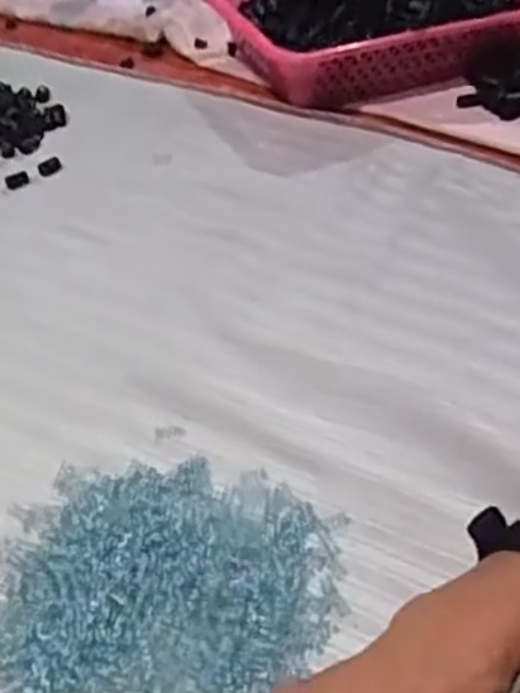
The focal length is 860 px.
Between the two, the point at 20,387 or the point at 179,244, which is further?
the point at 179,244

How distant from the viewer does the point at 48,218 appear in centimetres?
69.3

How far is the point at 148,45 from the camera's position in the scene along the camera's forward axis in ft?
3.00

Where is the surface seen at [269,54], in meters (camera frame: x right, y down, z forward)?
(0.009, -0.263, 0.759)

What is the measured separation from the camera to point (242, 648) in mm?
423

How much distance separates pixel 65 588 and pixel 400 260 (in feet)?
1.10

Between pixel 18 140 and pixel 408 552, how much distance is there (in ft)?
1.69

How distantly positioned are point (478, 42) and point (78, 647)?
26.26 inches

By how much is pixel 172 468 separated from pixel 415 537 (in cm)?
14.3

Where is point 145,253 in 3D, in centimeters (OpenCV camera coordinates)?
(-8.7, -7.1, 65.1)

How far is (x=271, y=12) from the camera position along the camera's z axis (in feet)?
2.70

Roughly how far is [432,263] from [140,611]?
33.3cm

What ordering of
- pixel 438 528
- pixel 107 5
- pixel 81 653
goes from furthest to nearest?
pixel 107 5
pixel 438 528
pixel 81 653

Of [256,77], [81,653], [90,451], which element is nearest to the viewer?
[81,653]

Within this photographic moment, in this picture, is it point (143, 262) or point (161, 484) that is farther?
point (143, 262)

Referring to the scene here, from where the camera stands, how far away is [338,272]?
2.069ft

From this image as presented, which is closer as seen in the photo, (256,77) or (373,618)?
(373,618)

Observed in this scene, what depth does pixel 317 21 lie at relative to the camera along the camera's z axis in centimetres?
80.7

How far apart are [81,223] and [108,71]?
10.83 inches

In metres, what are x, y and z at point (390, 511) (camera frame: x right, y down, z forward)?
(0.072, 0.092, 0.482)

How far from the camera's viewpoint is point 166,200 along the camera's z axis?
695 mm

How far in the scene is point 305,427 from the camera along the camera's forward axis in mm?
524

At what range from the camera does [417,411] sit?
1.717ft
